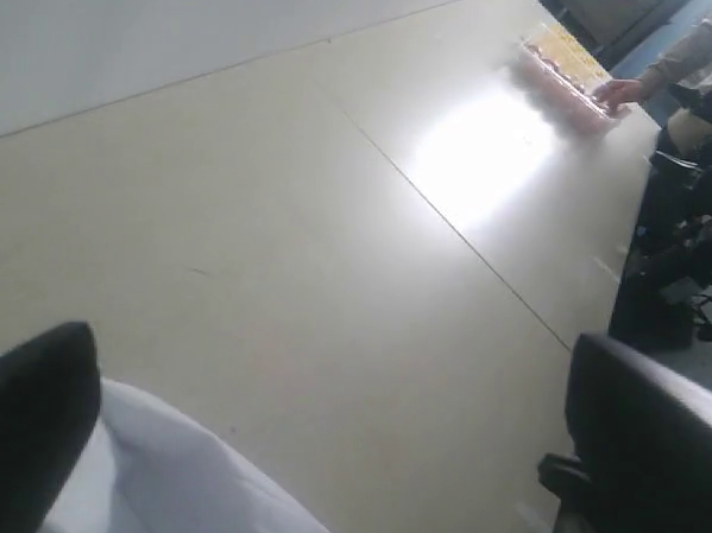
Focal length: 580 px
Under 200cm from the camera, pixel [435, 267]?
Yes.
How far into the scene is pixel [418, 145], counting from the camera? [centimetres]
95.8cm from the camera.
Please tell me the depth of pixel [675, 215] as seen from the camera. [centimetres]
Pixel [675, 215] sits about 137.0cm away.
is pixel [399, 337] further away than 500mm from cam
Yes.
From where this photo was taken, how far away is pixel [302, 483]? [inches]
Somewhere near 20.8in.
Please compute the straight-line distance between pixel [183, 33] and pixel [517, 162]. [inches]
They're about 28.3in apart.
